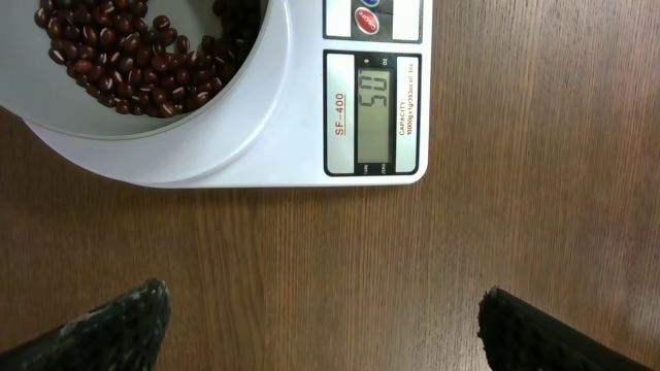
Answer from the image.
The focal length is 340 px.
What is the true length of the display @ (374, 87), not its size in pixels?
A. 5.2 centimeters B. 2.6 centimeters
A.
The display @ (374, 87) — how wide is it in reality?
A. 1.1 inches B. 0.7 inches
B.
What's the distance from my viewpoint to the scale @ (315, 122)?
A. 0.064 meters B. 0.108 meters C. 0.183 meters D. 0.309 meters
C.
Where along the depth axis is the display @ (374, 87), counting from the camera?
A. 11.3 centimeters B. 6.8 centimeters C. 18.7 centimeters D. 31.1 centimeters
C.
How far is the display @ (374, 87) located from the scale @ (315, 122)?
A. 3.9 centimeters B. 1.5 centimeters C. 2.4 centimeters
A.
